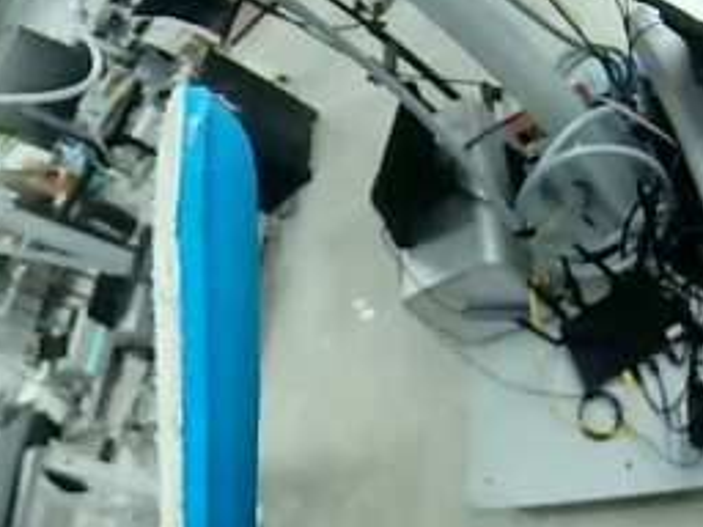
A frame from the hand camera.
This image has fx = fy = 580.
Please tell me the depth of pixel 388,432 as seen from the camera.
134 centimetres

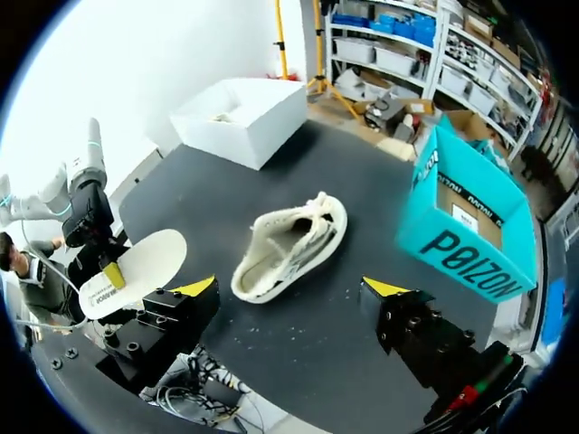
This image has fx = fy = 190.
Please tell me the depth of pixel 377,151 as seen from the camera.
51 centimetres

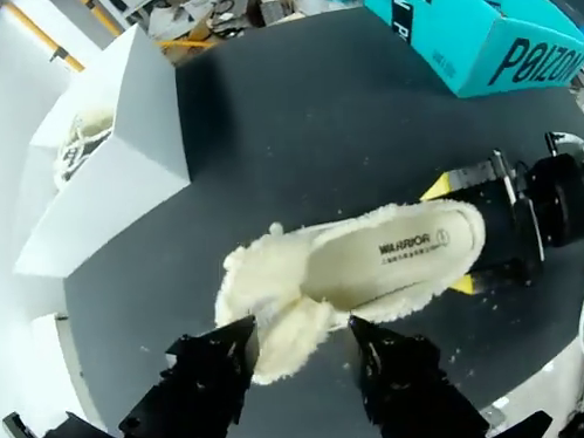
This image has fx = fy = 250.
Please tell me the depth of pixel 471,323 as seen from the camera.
20 centimetres

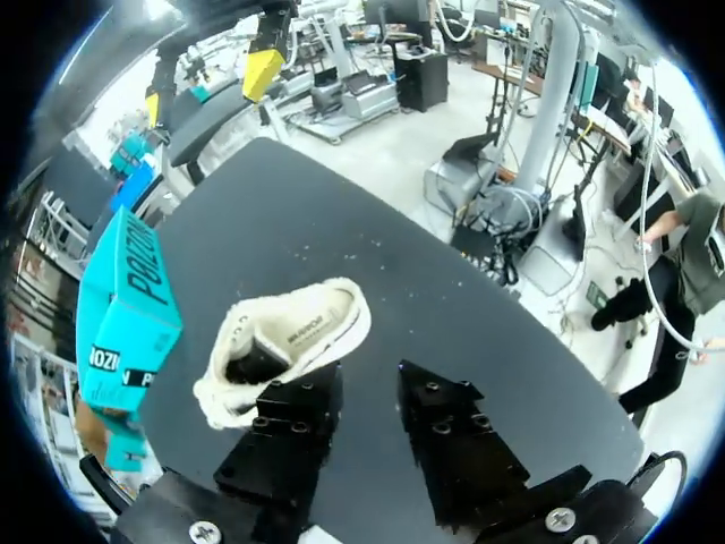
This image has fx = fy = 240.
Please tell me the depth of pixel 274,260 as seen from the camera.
35 centimetres

